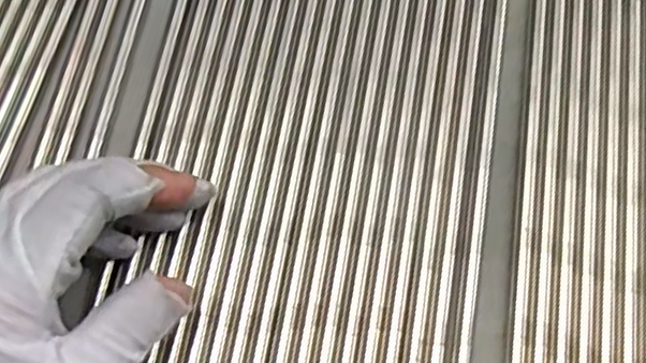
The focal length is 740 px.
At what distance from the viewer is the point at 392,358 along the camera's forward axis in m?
0.265

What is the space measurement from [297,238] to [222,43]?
0.095 meters

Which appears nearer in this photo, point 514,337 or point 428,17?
point 514,337

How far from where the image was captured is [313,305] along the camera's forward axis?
0.906 feet

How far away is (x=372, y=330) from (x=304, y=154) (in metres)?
0.077

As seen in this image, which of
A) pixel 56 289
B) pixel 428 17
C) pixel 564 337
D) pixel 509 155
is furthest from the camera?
pixel 428 17

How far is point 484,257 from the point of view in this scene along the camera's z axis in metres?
0.276

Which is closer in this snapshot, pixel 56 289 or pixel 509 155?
pixel 56 289

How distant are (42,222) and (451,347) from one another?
0.143 m

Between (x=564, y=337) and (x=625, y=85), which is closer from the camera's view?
(x=564, y=337)

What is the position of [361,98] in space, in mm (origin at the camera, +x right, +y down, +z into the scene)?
(16, -34, 308)

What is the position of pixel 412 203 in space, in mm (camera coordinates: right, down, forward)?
(35, 9, 287)

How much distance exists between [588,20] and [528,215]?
9.3 centimetres

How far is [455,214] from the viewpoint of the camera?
0.283 m

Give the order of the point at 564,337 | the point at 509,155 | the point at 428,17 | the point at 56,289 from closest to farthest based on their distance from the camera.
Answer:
the point at 56,289 → the point at 564,337 → the point at 509,155 → the point at 428,17

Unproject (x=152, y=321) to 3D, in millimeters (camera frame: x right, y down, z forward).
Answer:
(-55, 46, 248)

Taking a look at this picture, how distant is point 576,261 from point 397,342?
2.89 inches

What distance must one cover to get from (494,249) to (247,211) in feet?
0.317

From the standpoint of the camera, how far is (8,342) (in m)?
0.224

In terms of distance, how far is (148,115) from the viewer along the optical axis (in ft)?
1.034

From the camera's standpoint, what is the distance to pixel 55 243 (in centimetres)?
23.0

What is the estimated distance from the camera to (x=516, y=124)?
0.970 ft

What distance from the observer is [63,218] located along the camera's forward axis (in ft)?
0.764
